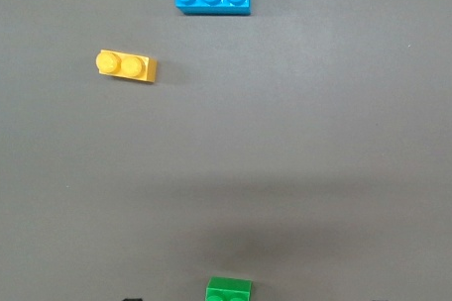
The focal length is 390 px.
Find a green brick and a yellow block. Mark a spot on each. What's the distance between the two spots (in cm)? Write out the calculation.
Green brick: pixel (229, 294), depth ≈ 56.0 cm
Yellow block: pixel (127, 67), depth ≈ 48.7 cm
Difference across the image ≈ 33.6 cm
Depth difference = 56.0 - 48.7 = 7.3 cm
Distance = √(difference across the image² + depth difference²) = √(33.6² + 7.3²) = 34.4 cm
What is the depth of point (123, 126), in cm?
54.8
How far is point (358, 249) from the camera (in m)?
0.586
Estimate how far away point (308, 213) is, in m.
0.575
